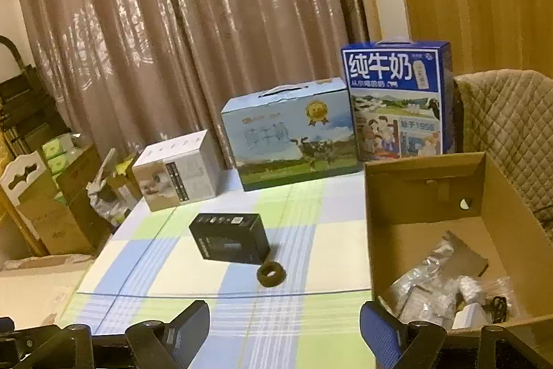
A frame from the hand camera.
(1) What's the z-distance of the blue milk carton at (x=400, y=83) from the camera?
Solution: About 627 mm
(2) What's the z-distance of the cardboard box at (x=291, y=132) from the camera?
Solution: About 721 mm
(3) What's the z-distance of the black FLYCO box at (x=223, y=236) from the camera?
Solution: About 577 mm
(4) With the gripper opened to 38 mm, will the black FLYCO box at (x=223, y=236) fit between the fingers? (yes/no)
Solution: No
